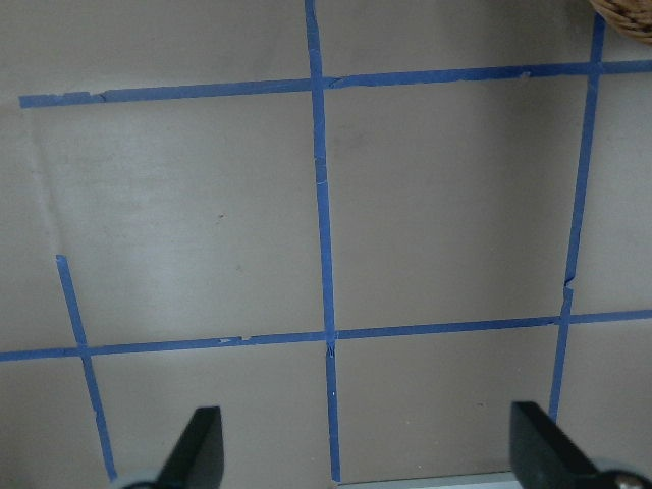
pixel column 598, row 399 depth estimate = 51.3 cm
sensor-to-pixel column 39, row 377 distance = 48.0 cm
pixel column 511, row 428 distance to camera = 14.5 cm
pixel column 323, row 45 depth value = 38.8 cm
more remote of pixel column 75, row 452 and pixel column 608, row 183 = Pixel column 75, row 452
pixel column 22, row 252 depth estimate = 43.7 cm
